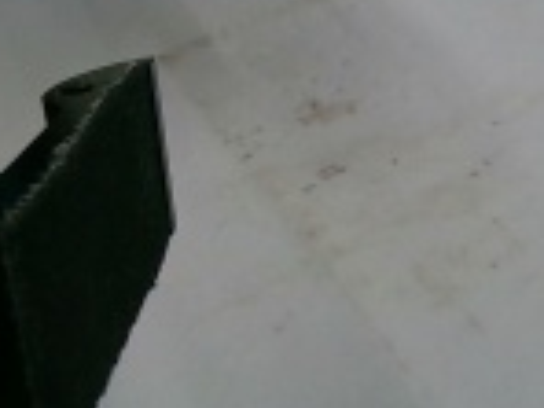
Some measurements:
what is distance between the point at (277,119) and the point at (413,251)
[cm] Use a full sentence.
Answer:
The point at (413,251) lies at a distance from the point at (277,119) of about 7.8 cm.
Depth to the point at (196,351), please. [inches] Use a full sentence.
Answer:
Relative to the camera, the point at (196,351) sits at a depth of 8.9 in.
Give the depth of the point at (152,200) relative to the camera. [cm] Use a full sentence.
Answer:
The depth of the point at (152,200) is 11.4 cm.
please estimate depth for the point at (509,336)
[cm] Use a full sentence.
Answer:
In this image, the depth of the point at (509,336) is roughly 21.0 cm.
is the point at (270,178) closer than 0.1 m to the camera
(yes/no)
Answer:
No.
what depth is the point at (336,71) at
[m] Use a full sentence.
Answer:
The point at (336,71) is at a depth of 0.298 m.
